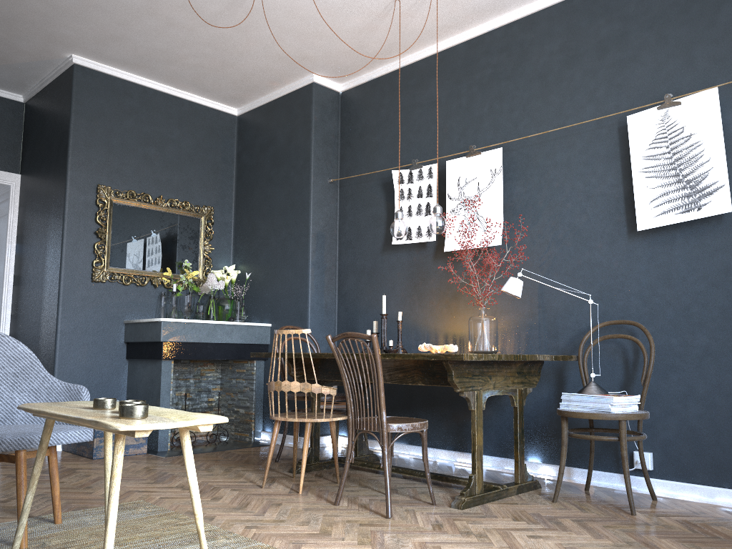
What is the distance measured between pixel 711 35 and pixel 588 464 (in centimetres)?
237

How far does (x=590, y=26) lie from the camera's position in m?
3.85

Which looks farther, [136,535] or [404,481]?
[404,481]

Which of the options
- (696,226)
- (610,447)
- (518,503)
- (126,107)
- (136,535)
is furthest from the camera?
(126,107)

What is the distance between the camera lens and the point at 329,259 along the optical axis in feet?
17.1

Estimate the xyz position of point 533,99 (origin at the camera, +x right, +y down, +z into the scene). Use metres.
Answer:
(1.08, -1.19, 4.08)

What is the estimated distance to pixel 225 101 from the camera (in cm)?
576

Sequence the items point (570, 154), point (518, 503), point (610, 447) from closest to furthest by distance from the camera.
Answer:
point (518, 503) → point (610, 447) → point (570, 154)

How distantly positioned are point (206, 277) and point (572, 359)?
3.33 m

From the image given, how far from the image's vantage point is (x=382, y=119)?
504 centimetres

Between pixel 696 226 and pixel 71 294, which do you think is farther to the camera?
pixel 71 294

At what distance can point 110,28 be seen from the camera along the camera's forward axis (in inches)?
177

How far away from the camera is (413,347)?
461cm

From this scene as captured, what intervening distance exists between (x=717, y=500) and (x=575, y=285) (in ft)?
4.36

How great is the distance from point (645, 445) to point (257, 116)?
416 centimetres

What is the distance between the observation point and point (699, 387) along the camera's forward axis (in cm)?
325

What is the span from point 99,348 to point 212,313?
91 centimetres

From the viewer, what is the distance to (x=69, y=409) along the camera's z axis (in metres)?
1.84

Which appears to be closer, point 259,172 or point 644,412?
point 644,412

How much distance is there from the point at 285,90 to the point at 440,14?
5.54 feet

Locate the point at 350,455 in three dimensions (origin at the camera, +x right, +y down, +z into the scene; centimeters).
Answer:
(-7, 82, 303)

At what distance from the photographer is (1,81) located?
17.7ft

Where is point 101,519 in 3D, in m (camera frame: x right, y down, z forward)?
(-1.13, 1.01, 2.71)
